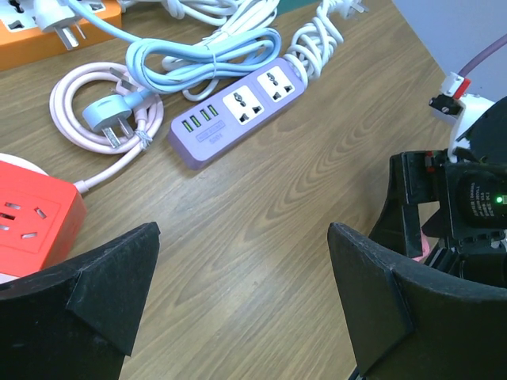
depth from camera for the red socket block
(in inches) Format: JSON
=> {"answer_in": 6.9}
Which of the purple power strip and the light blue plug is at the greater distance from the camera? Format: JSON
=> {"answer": "purple power strip"}
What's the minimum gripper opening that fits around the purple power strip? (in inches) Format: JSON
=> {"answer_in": 2.0}
